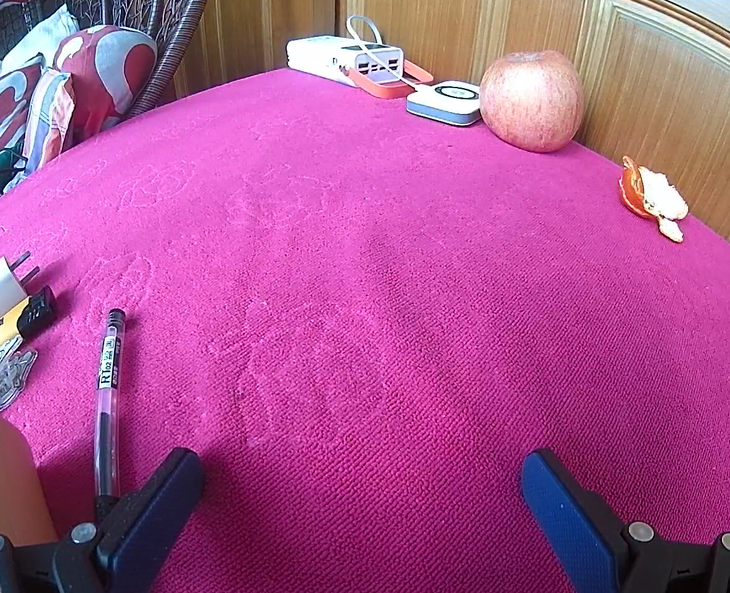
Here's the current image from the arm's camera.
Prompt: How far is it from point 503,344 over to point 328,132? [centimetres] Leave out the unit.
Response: 20.8

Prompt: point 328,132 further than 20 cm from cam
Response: yes

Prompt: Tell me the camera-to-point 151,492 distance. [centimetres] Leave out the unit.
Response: 7.3

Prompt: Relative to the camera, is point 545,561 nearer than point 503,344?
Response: yes

